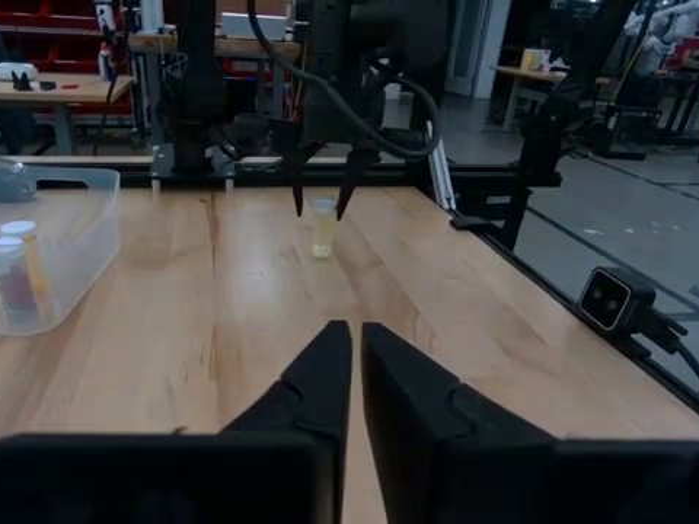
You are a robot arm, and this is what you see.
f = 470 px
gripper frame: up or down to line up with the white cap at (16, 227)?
down

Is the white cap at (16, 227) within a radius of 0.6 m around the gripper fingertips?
yes

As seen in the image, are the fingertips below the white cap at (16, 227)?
yes

